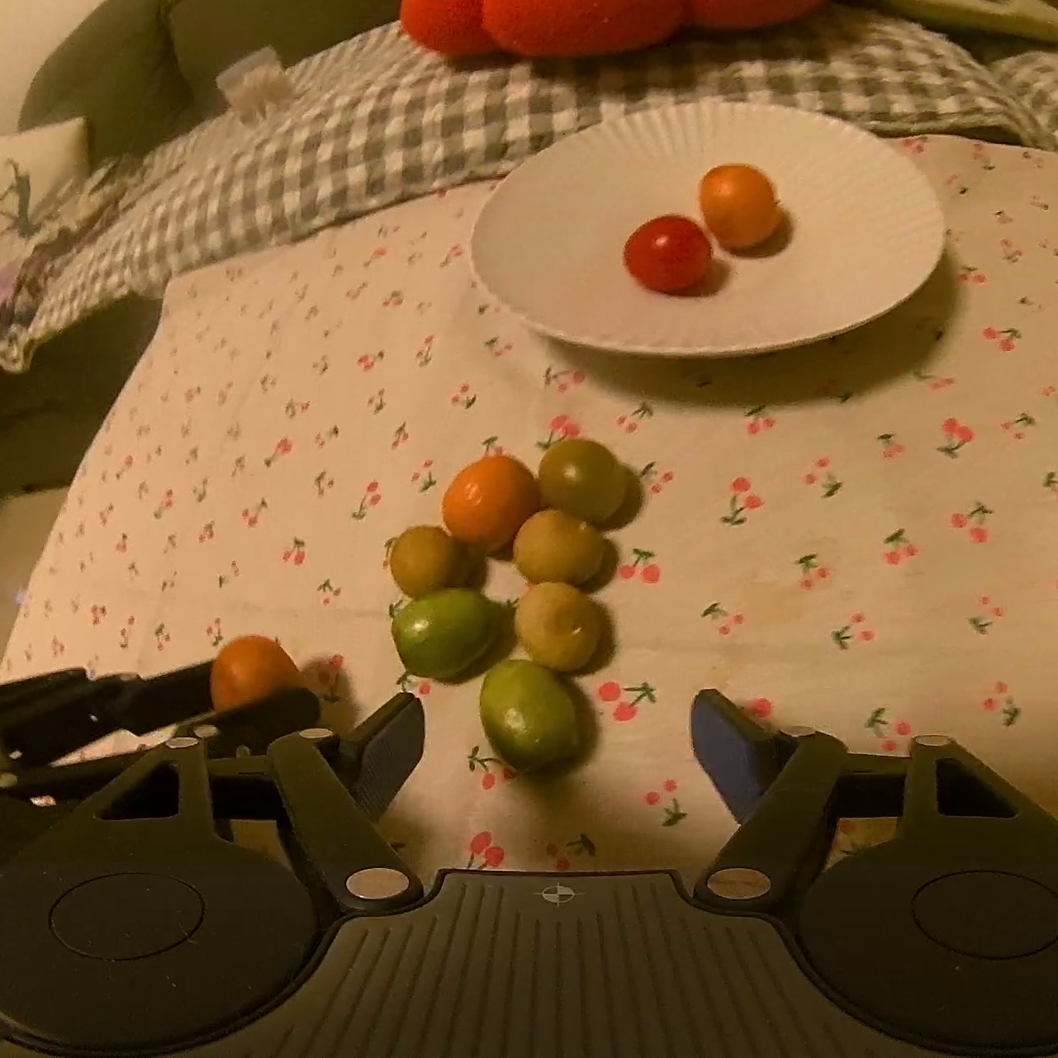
If this photo were mirrored horizontally, would the green fruit at (529, 715) appear to the right or left of the orange fruit at (737, 206)?
Right
Which side should I shove the orange fruit at (737, 206) from, right or left, so it slides out of the frame across the closer side edge?
Left
If a horizontal line sweeps down the photo from its top edge, which would it touch first, the red fruit at (666, 253) or the green fruit at (529, 715)?
The red fruit
